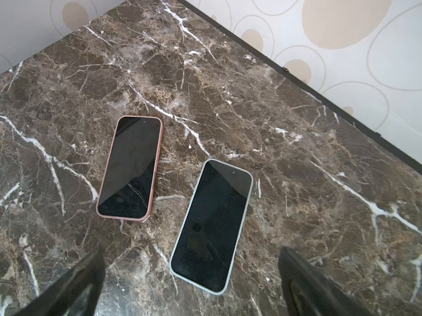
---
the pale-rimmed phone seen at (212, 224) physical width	74 mm
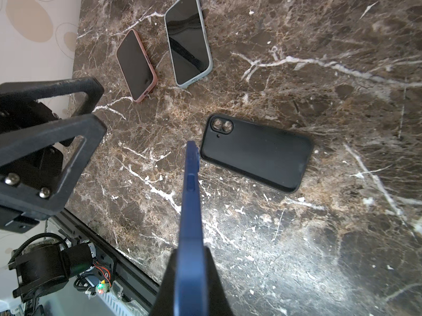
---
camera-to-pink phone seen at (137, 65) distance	385 mm
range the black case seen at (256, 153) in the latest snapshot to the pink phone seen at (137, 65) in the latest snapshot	308 mm
